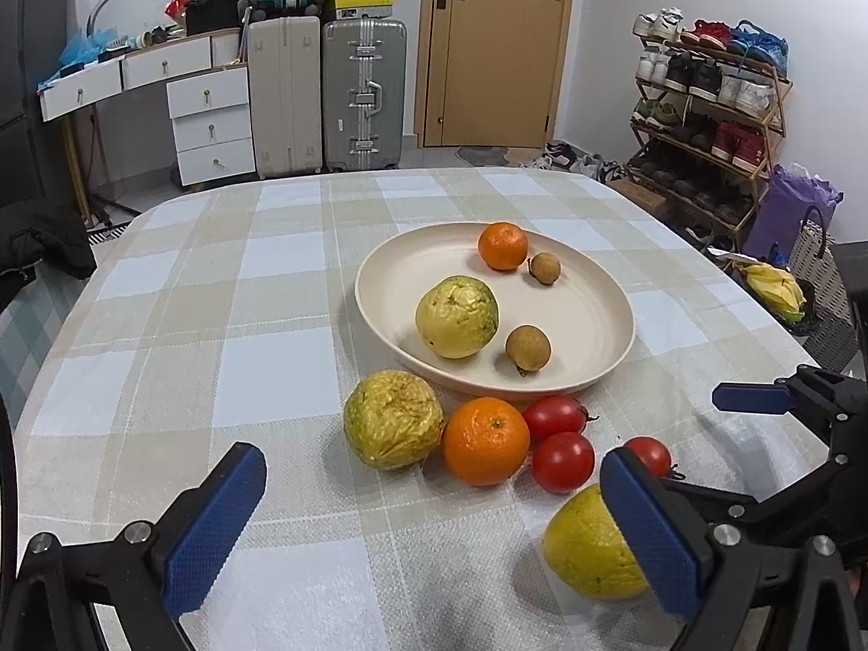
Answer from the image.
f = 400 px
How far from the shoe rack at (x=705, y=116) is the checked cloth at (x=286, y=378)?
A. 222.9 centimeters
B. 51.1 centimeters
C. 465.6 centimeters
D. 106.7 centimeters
A
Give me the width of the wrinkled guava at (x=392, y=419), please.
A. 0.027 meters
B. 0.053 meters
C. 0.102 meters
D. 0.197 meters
B
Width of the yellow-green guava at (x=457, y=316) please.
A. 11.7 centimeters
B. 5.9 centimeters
B
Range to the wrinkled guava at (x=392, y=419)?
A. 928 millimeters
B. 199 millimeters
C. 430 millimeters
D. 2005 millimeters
B
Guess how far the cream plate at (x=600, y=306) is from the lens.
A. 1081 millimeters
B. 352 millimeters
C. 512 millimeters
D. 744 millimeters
B
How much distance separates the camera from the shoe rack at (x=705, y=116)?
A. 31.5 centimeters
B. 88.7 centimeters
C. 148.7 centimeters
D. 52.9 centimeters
C
